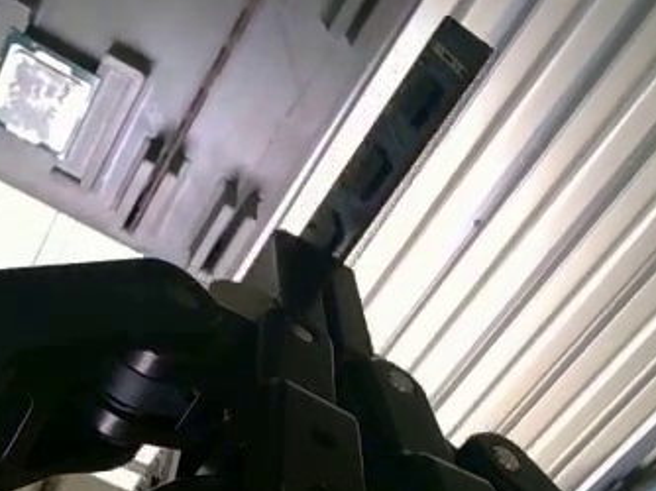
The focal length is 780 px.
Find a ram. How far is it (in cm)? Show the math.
Pixel: (397, 138)
Edge pixels: (318, 245), (472, 34)
Size in pixels = sqrt((472 - 318)**2 + (245 - 34)**2) = 261 px
Actual size ~ 4.6 cm
Depth = focal length * actual size / size in pixels = 780 * 4.6 / 261 = 13.7 cm
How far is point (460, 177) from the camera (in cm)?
33.0
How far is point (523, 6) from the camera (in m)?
0.296
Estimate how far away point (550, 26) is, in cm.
30.0
